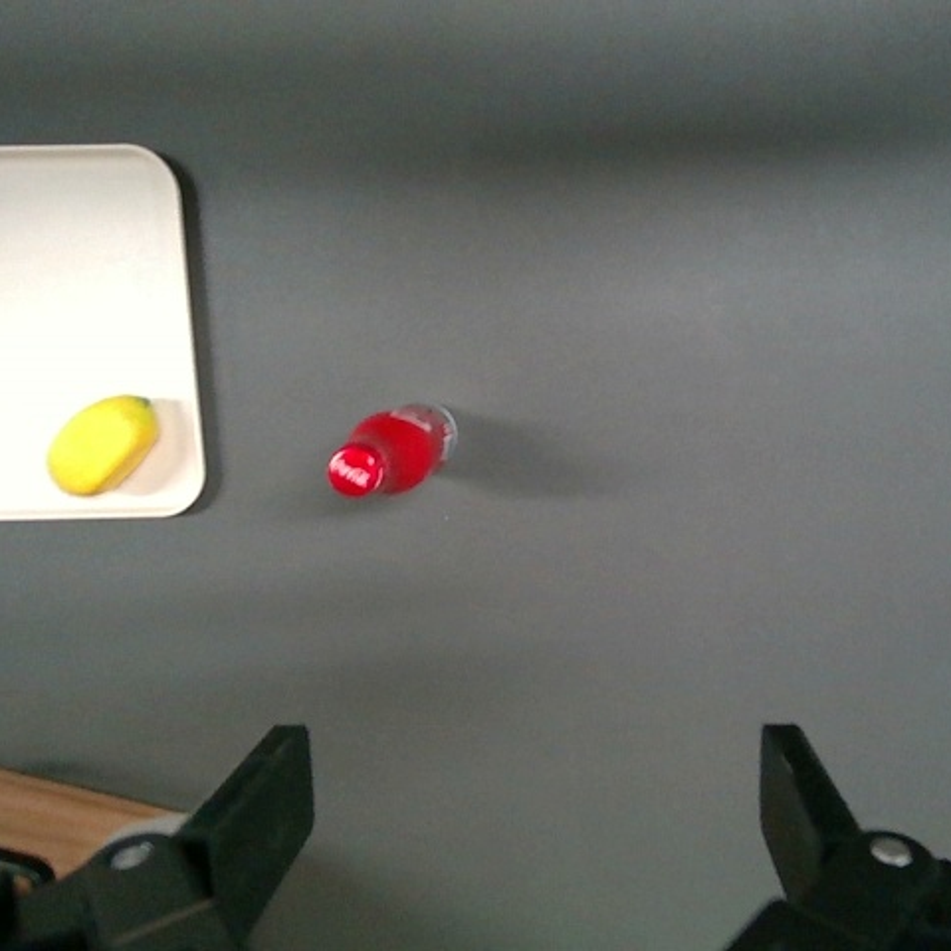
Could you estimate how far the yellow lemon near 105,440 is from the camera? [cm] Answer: approximately 52.6 cm
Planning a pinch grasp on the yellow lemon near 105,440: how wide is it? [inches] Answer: approximately 2.0 in
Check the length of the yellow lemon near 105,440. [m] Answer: approximately 0.082 m
